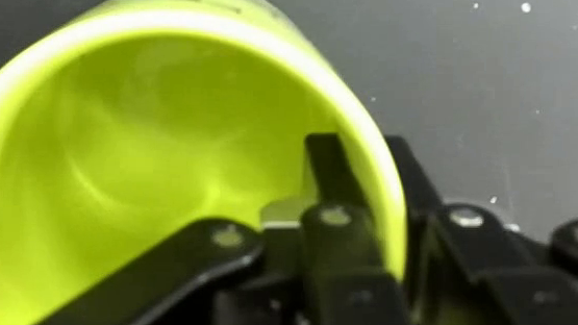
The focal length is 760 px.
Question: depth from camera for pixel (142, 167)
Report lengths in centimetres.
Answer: That's 21.5 cm.

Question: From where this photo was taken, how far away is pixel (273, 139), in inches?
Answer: Maybe 8.6 in.

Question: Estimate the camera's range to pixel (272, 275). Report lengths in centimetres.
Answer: I'd say 12.3 cm.

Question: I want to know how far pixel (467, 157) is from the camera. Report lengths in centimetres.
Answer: Somewhere near 24.3 cm.

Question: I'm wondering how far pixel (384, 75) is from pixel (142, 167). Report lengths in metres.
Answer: 0.078 m or so.

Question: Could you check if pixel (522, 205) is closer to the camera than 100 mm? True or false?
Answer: false

